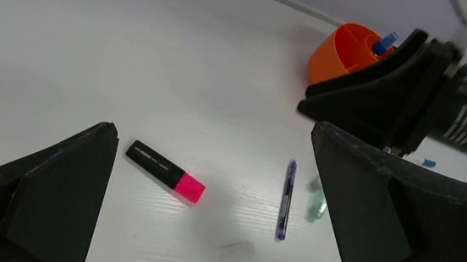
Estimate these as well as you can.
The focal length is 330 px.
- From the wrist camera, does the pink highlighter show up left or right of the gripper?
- Looks like left.
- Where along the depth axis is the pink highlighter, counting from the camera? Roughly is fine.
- The pink highlighter sits about 39 cm away.
